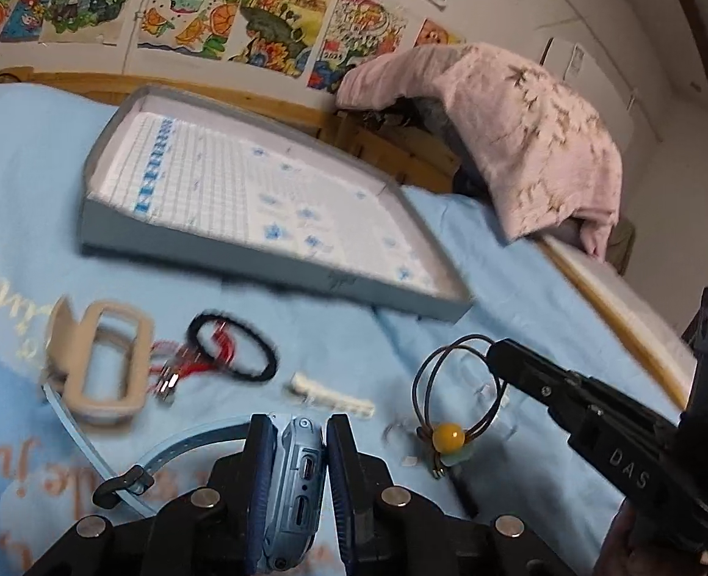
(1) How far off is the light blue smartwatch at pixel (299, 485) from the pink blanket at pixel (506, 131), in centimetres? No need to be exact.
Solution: 67
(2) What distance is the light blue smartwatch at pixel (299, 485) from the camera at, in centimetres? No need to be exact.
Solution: 9
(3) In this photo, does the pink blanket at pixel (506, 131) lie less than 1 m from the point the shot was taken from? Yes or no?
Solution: yes
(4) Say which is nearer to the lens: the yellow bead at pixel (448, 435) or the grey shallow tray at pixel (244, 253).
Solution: yellow bead
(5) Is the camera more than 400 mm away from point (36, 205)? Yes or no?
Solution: no
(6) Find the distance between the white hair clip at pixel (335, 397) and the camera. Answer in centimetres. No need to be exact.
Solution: 21
